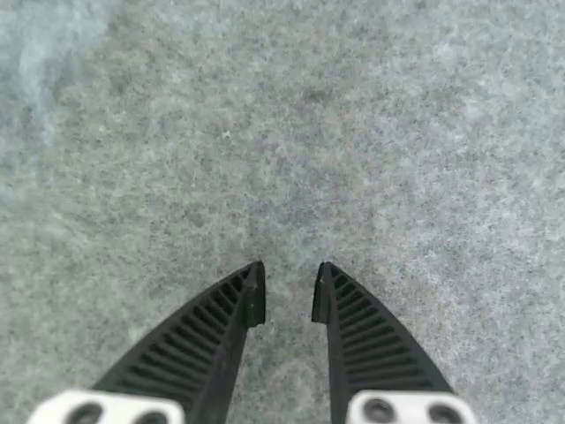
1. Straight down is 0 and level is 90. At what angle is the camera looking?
9°
